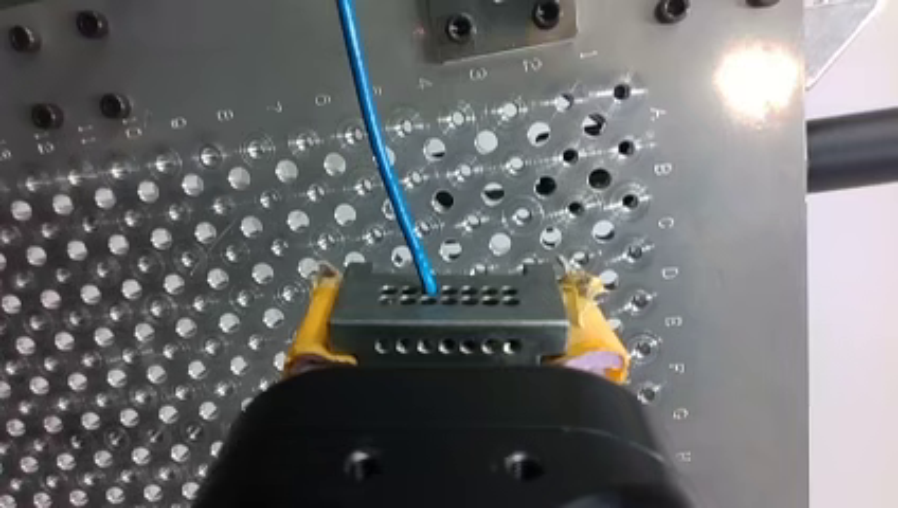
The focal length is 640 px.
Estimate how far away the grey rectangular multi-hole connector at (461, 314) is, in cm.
11.4
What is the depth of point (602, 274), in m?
0.270
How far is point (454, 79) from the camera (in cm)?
24.2
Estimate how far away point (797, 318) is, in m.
0.264
